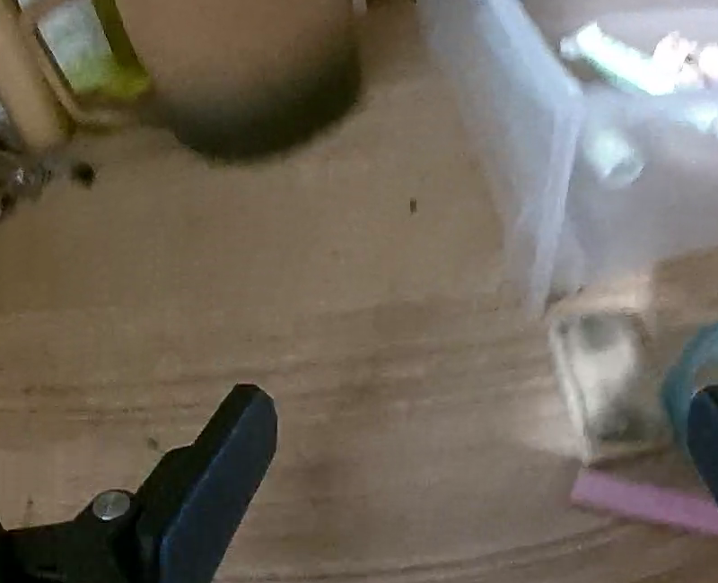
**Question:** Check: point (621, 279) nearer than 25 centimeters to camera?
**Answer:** yes

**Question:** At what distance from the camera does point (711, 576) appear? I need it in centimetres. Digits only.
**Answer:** 10.4

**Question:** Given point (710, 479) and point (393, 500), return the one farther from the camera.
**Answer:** point (393, 500)

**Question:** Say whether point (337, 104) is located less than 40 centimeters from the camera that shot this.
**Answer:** yes

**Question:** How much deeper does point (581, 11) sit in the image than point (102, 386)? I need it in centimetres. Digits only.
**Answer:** 6.2

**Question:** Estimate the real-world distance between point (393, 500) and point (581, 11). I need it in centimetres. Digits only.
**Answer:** 23.7

